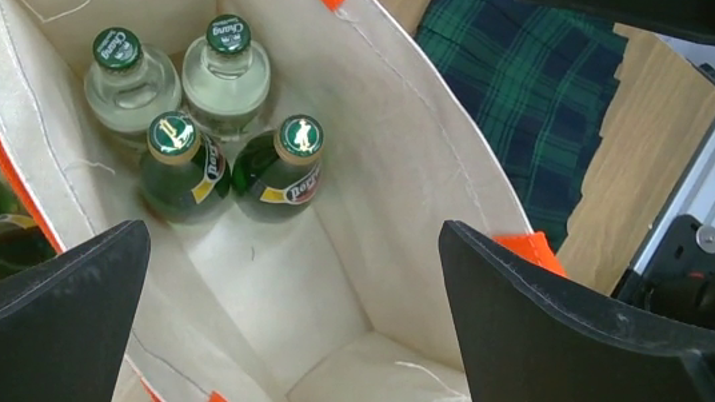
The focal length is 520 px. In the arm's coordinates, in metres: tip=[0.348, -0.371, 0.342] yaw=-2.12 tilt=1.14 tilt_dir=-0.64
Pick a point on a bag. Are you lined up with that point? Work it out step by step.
Bag: at (294, 349)
Going straight down, the gripper lands at: (240, 279)
Gap right in the image ≈ 0.047 m
Gap up in the image ≈ -0.058 m
Image right, in the arm's axes = (cos(yaw), sin(yaw)) = (cos(-2.12), sin(-2.12)) = (-0.522, -0.853)
Image up, in the arm's axes = (-sin(yaw), cos(yaw)) = (0.853, -0.522)
Move = gap right × image right + gap up × image up = 0.047 × (-0.522, -0.853) + (-0.058) × (0.853, -0.522) = (-0.074, -0.010) m
New position = tip + move = (0.348, -0.371) + (-0.074, -0.010) = (0.274, -0.381) m
Distance to move = √((-0.074)² + (-0.010)²) = 0.075 m
Lined up (within 0.02 m)? 0.075 ≥ 0.02, so no
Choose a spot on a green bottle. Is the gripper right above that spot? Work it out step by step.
Green bottle: at (274, 184)
Going straight down, the gripper lands at: (240, 279)
Gap right in the image ≈ 0.015 m
Gap up in the image ≈ 0.056 m
Image right, in the arm's axes = (cos(yaw), sin(yaw)) = (cos(-2.12), sin(-2.12)) = (-0.522, -0.853)
Image up, in the arm's axes = (-sin(yaw), cos(yaw)) = (0.853, -0.522)
Move = gap right × image right + gap up × image up = 0.015 × (-0.522, -0.853) + 0.056 × (0.853, -0.522) = (0.040, -0.042) m
New position = tip + move = (0.348, -0.371) + (0.040, -0.042) = (0.388, -0.413) m
Distance to move = √(0.040² + (-0.042)²) = 0.058 m
Lined up (within 0.02 m)? 0.058 ≥ 0.02, so no
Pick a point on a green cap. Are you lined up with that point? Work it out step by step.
Green cap: at (228, 32)
Going straight down, the gripper lands at: (240, 279)
Gap right in the image ≈ -0.019 m
Gap up in the image ≈ 0.141 m
Image right, in the arm's axes = (cos(yaw), sin(yaw)) = (cos(-2.12), sin(-2.12)) = (-0.522, -0.853)
Image up, in the arm's axes = (-sin(yaw), cos(yaw)) = (0.853, -0.522)
Move = gap right × image right + gap up × image up = -0.019 × (-0.522, -0.853) + 0.141 × (0.853, -0.522) = (0.130, -0.057) m
New position = tip + move = (0.348, -0.371) + (0.130, -0.057) = (0.478, -0.428) m
Distance to move = √(0.130² + (-0.057)²) = 0.142 m
Lined up (within 0.02 m)? 0.142 ≥ 0.02, so no
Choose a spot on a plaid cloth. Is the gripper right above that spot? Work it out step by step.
Plaid cloth: at (528, 68)
Going straight down, the gripper lands at: (240, 279)
Gap right in the image ≈ 0.275 m
Gap up in the image ≈ 0.204 m
Image right, in the arm's axes = (cos(yaw), sin(yaw)) = (cos(-2.12), sin(-2.12)) = (-0.522, -0.853)
Image up, in the arm's axes = (-sin(yaw), cos(yaw)) = (0.853, -0.522)
Move = gap right × image right + gap up × image up = 0.275 × (-0.522, -0.853) + 0.204 × (0.853, -0.522) = (0.030, -0.341) m
New position = tip + move = (0.348, -0.371) + (0.030, -0.341) = (0.378, -0.712) m
Distance to move = √(0.030² + (-0.341)²) = 0.342 m
Lined up (within 0.02 m)? 0.342 ≥ 0.02, so no
